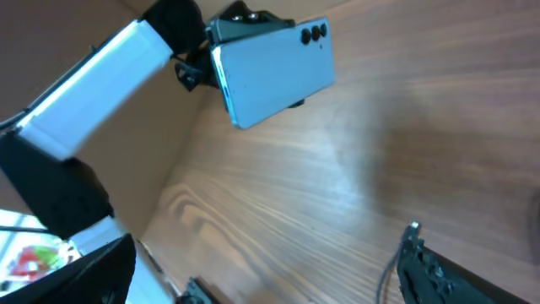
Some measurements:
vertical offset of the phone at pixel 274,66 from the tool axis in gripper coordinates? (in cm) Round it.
up: 4 cm
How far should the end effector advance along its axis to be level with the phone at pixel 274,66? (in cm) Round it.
19 cm
